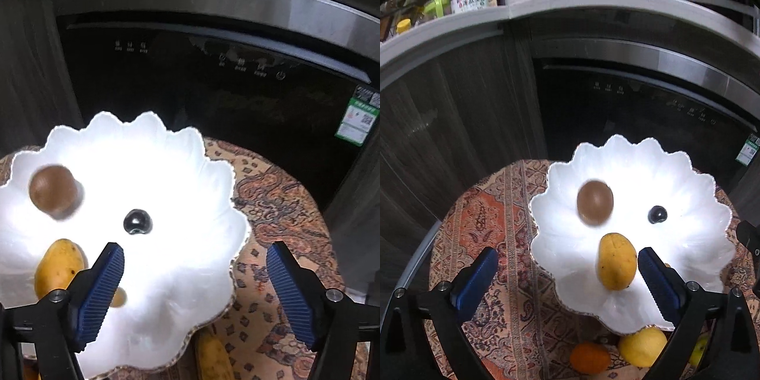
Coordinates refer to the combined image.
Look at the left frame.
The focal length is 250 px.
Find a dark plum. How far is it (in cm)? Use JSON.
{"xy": [138, 223], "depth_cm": 24.8}
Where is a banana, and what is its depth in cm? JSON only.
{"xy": [216, 373], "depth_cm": 15.6}
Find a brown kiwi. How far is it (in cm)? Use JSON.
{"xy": [53, 190], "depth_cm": 22.8}
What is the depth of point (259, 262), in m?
0.245
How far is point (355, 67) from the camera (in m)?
0.236
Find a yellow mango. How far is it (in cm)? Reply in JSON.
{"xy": [56, 267], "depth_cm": 19.8}
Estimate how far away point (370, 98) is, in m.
0.244
